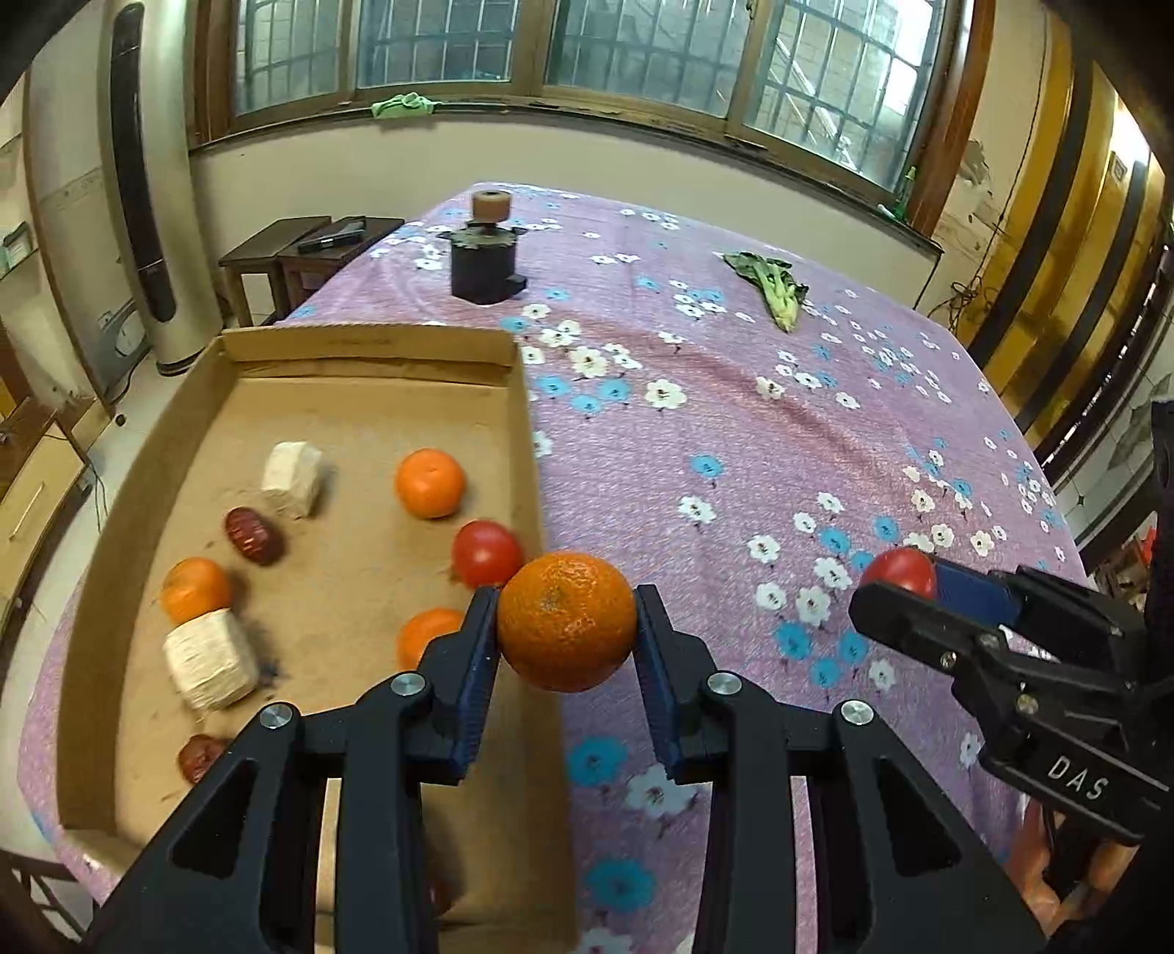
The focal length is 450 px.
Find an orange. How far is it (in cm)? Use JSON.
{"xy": [569, 607], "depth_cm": 10.1}
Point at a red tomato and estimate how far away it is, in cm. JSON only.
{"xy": [486, 555], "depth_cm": 18.1}
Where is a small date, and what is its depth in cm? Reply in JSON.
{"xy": [254, 538], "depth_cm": 16.5}
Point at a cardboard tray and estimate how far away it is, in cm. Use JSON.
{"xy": [365, 392], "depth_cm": 25.9}
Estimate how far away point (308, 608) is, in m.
0.168
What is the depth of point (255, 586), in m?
0.167
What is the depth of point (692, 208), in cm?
112.0
